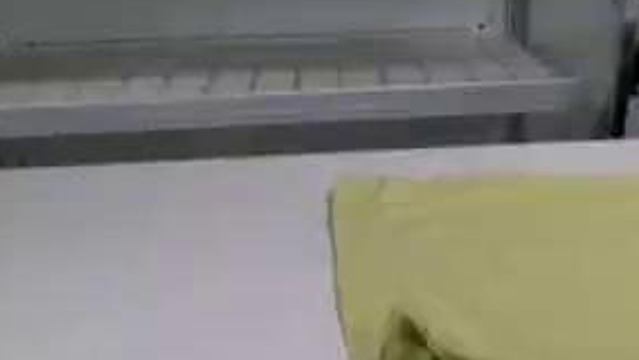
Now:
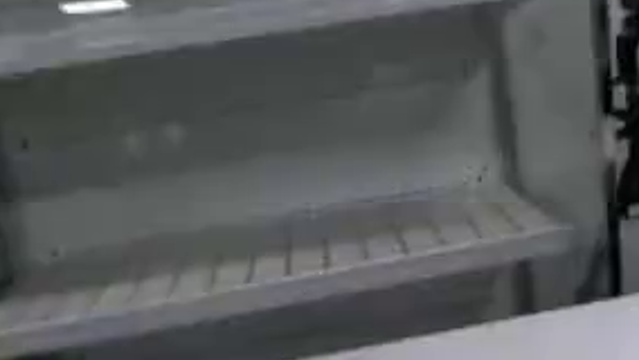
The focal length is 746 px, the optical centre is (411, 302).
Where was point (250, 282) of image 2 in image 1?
[209, 94]
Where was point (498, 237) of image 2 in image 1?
[493, 82]
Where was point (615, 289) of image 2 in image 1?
hidden
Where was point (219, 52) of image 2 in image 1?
out of view
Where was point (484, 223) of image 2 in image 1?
[480, 69]
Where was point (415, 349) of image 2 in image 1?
[368, 161]
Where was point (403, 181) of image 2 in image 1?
[398, 16]
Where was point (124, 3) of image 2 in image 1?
out of view
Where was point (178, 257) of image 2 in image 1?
[134, 62]
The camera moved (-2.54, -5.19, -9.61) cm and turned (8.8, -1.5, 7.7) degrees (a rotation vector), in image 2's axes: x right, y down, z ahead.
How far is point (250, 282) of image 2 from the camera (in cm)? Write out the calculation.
In image 1: (209, 94)
Lens distortion: small
Corrected for the turn = (209, 94) rotated by (-8.8, 1.5, -7.7) degrees = (217, 240)
Shift in y = 240 - 282 = -42 px
Pixels from centre = 240 - 302 = -62 px
Depth = (focal length * move down - pixels from centre * move ahead) / shift = (746 * (-5.19) - (-62) * (-9.61)) / (-42) = (-3871.74 - 595.82) / (-42) = -4467.56 / (-42) = 106.4 cm
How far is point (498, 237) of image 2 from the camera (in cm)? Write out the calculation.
In image 1: (493, 82)
Lens distortion: small
Corrected for the turn = (493, 82) rotated by (-8.8, 1.5, -7.7) degrees = (488, 191)
Shift in y = 191 - 237 = -46 px
Pixels from centre = 191 - 302 = -111 px
Depth = (focal length * move down - pixels from centre * move ahead) / shift = (746 * (-5.19) - (-111) * (-9.61)) / (-46) = (-3871.74 - 1066.71) / (-46) = -4938.45 / (-46) = 107.4 cm
